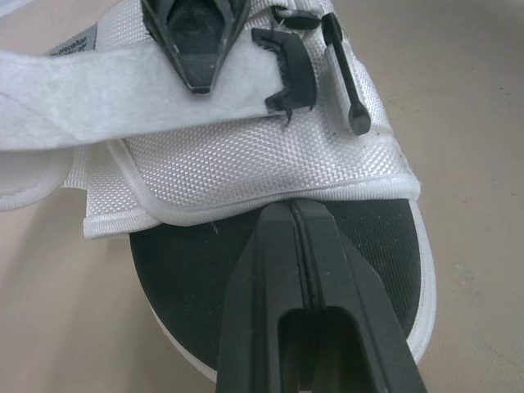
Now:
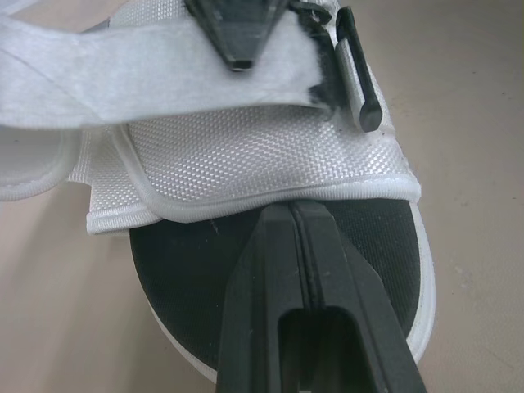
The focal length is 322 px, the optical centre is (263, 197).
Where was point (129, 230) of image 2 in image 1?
[129, 234]
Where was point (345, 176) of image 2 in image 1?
[339, 179]
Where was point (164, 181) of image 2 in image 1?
[163, 186]
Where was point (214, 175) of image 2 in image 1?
[212, 180]
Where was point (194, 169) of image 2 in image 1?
[192, 174]
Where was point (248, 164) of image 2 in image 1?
[244, 169]
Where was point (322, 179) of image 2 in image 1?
[318, 183]
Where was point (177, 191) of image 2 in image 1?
[176, 196]
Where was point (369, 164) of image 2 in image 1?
[365, 166]
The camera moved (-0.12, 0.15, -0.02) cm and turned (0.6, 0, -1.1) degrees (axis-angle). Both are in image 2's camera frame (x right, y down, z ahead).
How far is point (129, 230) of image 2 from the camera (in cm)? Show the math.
In image 1: (129, 234)
Lens distortion: small
Corrected for the turn = (129, 234) rotated by (-0.6, 0, 1.1) degrees = (128, 235)
Disparity in y = 235 - 230 = 5 px, too small to triangulate
Depth: about 11.2 cm
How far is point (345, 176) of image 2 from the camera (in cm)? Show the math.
In image 1: (339, 179)
Lens distortion: small
Corrected for the turn = (339, 179) rotated by (-0.6, 0, 1.1) degrees = (339, 184)
Disparity in y = 184 - 176 = 8 px, too small to triangulate
Depth: about 8.9 cm
